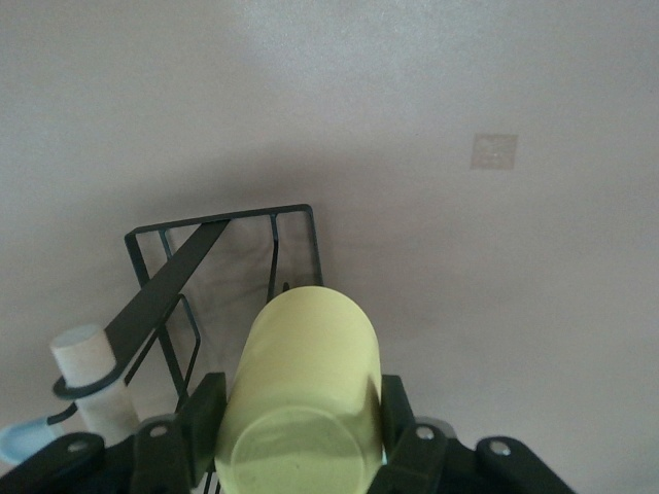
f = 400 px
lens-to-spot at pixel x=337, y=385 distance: 136 millimeters
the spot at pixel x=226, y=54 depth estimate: 245 millimeters
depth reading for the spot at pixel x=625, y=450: 366 millimeters
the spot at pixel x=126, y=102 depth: 254 millimeters
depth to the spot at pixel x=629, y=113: 261 millimeters
